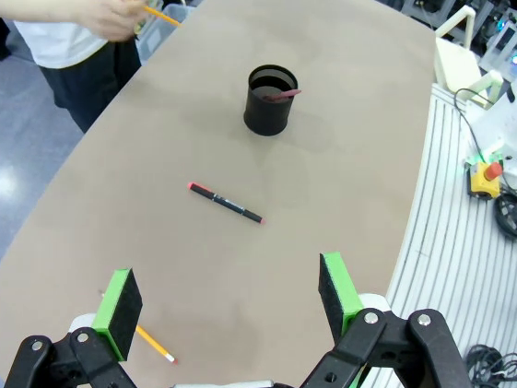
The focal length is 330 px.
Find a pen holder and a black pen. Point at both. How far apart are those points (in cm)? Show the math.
Pen holder: pixel (265, 116), depth ≈ 55.2 cm
Black pen: pixel (192, 185), depth ≈ 54.8 cm
Offset across the image ≈ 16.8 cm
Depth offset = 55.2 - 54.8 = 0.4 cm
Straight-line distance = √(offset across the image² + depth offset²) = √(16.8² + 0.4²) = 16.8 cm
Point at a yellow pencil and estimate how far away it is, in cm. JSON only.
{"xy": [161, 349], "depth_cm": 43.8}
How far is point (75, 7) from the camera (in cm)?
44.9
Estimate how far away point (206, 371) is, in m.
0.43
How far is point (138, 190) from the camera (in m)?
0.55
